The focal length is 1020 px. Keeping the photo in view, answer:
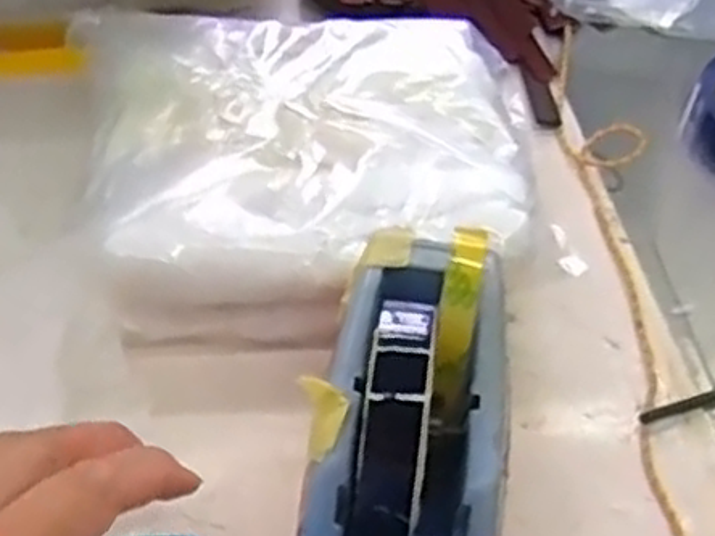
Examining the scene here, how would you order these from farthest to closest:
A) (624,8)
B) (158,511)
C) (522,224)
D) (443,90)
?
(624,8), (443,90), (522,224), (158,511)

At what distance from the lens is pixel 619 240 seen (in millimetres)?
562

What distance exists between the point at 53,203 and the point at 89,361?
0.12 metres

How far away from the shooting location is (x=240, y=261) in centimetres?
47.2

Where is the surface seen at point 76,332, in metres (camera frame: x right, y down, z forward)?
(-0.129, 0.030, 0.463)

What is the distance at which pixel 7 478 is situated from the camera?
329mm

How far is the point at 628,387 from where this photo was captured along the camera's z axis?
1.644ft

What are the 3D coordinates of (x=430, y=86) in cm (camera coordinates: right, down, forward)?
(4.0, -10.0, 56.9)

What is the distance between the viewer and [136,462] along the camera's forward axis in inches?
13.68

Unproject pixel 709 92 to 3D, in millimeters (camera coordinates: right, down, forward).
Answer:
(215, -108, 645)

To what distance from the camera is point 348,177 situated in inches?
20.18

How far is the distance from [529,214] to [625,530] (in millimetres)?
147

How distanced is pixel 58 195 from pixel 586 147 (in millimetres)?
303

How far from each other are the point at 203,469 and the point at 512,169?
213 mm

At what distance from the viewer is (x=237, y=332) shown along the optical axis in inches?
19.60

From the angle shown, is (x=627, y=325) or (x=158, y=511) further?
(x=627, y=325)

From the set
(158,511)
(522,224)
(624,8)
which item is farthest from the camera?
(624,8)

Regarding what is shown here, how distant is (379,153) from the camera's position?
20.63 inches

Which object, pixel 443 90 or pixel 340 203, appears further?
pixel 443 90

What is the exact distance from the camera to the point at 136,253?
46.5 cm

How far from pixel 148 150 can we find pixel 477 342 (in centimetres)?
20.9

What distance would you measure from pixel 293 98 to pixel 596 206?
17.7cm
